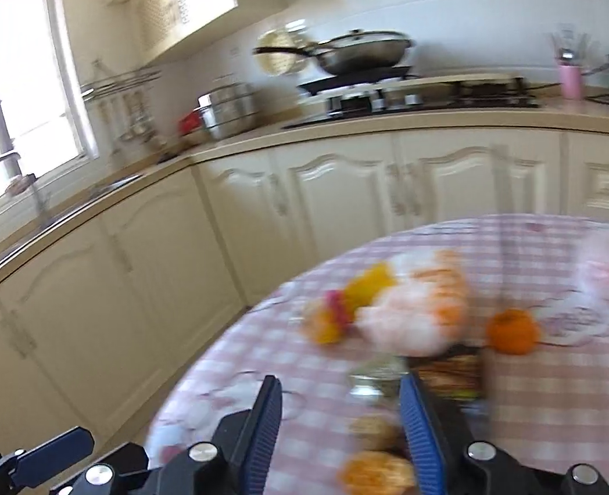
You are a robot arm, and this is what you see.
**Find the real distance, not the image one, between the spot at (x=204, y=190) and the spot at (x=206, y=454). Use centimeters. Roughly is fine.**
135

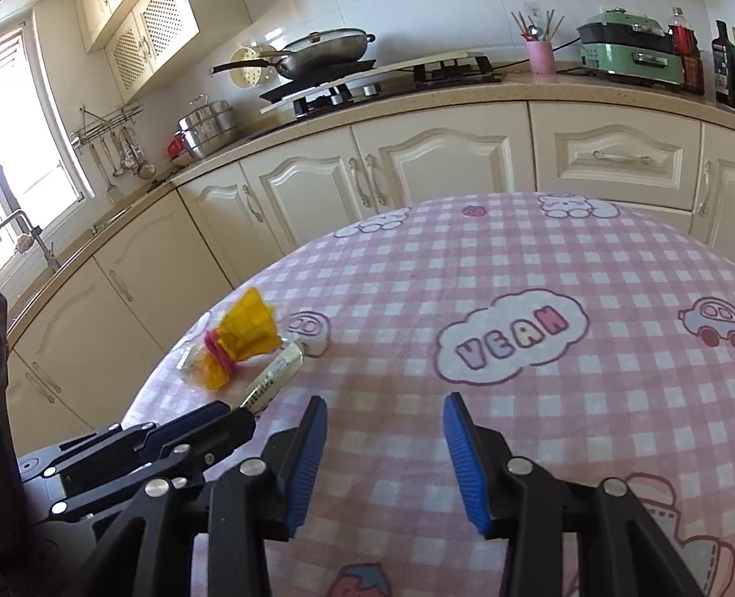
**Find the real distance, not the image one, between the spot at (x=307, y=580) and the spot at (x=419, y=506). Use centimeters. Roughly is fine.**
6

